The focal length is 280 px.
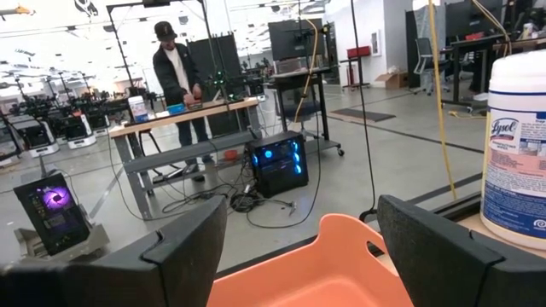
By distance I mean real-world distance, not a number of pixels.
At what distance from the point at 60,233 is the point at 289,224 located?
52.99 inches

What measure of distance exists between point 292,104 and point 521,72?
7.395 feet

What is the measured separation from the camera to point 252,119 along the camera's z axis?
213.6cm

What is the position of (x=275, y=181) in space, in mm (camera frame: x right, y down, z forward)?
(-1, 183, 2038)

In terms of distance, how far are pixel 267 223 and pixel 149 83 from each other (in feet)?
8.786

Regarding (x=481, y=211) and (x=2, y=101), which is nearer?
(x=481, y=211)

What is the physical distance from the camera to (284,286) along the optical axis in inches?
12.18

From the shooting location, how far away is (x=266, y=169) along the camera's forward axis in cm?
200.2

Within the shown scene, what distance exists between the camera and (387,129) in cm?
299.9

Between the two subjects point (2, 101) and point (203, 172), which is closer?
point (203, 172)

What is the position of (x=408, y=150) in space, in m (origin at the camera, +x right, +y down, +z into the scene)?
(1.148, -0.051, 2.376)

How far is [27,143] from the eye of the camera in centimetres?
384.8

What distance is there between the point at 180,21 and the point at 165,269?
4.316 m

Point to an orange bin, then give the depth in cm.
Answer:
[316, 273], 32.1 cm

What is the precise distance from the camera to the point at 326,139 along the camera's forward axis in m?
2.768

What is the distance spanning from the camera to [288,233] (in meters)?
1.604

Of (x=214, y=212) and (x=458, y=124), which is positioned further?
(x=458, y=124)

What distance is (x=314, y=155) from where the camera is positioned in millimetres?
2667
